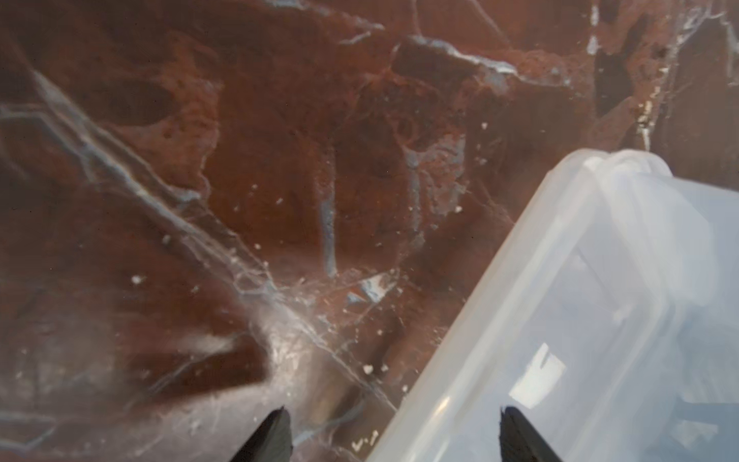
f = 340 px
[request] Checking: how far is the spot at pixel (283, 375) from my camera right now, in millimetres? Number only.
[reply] 111
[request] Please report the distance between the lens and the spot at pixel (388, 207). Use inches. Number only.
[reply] 4.3
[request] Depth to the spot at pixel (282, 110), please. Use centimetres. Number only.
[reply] 8.9
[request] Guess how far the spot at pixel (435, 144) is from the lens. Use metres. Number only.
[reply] 0.111
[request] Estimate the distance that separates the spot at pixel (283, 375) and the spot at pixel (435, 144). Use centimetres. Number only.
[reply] 8.5
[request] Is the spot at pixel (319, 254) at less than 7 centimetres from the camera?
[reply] No
